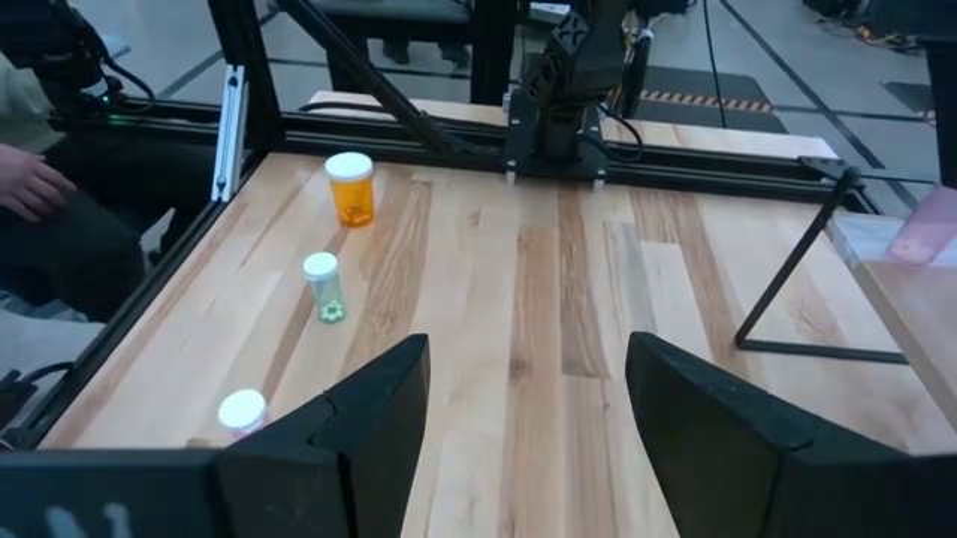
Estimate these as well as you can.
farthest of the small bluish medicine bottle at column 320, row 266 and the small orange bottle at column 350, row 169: The small orange bottle
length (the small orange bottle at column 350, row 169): 7.6 cm
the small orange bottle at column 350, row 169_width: 3.8 cm
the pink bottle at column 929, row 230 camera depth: 26.6 cm
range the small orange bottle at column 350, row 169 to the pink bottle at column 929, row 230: 44.5 cm
